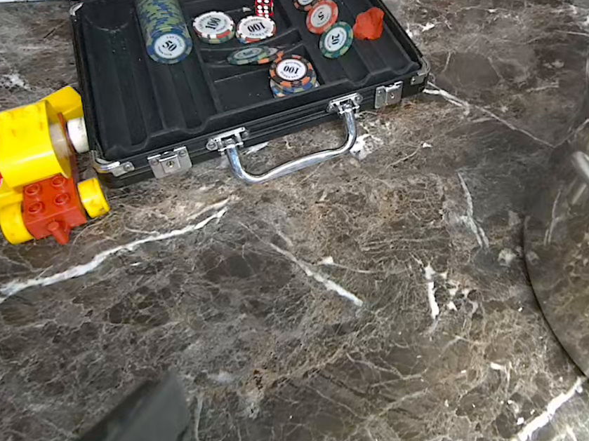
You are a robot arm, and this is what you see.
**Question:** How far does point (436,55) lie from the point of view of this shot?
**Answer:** Around 48.8 centimetres.

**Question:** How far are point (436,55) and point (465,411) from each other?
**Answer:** Somewhere around 33.7 centimetres.

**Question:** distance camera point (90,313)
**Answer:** Approximately 37.4 centimetres.

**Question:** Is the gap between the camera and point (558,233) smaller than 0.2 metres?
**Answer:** Nope

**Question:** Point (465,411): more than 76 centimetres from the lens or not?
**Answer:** Nope

